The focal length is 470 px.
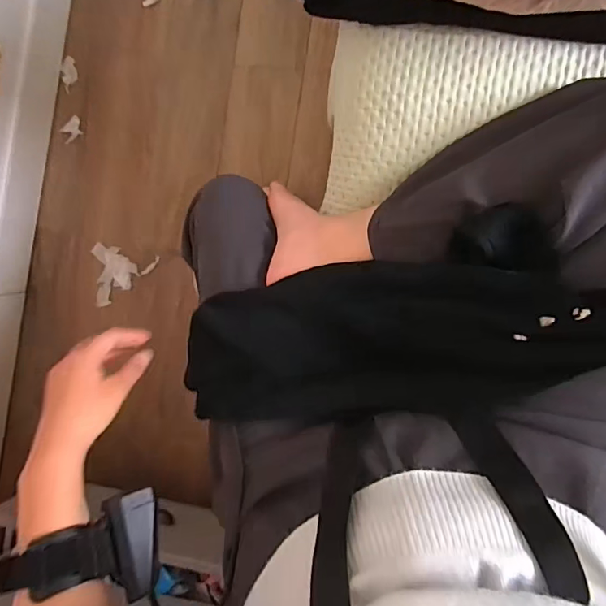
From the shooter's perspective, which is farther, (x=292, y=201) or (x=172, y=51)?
(x=172, y=51)

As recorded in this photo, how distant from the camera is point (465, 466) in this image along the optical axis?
36.7cm

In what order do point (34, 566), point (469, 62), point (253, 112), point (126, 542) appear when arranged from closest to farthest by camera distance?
1. point (34, 566)
2. point (126, 542)
3. point (469, 62)
4. point (253, 112)

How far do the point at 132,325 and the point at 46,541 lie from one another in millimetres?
707

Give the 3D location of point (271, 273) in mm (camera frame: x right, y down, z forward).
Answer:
(-32, -35, 497)

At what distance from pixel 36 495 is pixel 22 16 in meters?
0.90

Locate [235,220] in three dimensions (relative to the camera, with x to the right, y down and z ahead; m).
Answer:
(-0.078, -0.099, 0.537)

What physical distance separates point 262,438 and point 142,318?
65.7 centimetres

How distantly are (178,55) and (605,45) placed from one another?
826 mm

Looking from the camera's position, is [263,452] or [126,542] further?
[263,452]

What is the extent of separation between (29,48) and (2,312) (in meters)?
0.53

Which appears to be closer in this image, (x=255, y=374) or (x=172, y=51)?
(x=255, y=374)

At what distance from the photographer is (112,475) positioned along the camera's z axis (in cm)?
106.4

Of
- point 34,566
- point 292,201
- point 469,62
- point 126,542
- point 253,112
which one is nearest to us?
point 34,566

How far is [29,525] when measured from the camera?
35.2cm

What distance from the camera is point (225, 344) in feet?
1.51

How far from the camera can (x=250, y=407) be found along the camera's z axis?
450 millimetres

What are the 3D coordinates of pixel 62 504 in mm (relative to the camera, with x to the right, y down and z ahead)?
(-171, 139, 363)

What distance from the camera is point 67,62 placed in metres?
0.97

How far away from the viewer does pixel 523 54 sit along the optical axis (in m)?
0.43

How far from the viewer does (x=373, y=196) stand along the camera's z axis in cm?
48.7

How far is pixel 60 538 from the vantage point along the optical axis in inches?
13.74

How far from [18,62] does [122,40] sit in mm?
214
